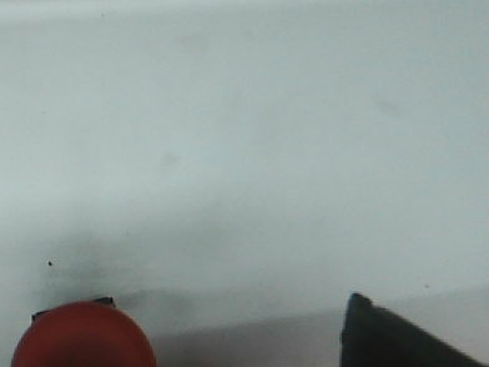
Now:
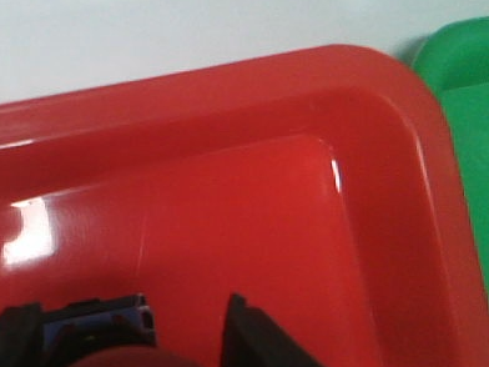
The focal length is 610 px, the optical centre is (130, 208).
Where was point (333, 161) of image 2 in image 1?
out of view
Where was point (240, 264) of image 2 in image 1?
out of view
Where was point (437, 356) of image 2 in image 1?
out of view
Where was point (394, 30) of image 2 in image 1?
out of view
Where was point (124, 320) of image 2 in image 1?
moved
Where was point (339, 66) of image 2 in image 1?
out of view
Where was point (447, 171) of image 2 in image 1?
out of view
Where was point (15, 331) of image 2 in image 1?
on the gripper
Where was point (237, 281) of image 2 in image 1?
out of view
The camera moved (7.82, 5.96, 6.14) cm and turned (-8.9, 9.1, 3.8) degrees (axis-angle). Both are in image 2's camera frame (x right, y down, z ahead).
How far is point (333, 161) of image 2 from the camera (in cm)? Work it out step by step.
In image 1: out of view, so can't triangulate
Depth by eye: about 21.9 cm
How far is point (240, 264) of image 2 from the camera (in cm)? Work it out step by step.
In image 1: out of view, so can't triangulate
Depth by eye: about 20.8 cm
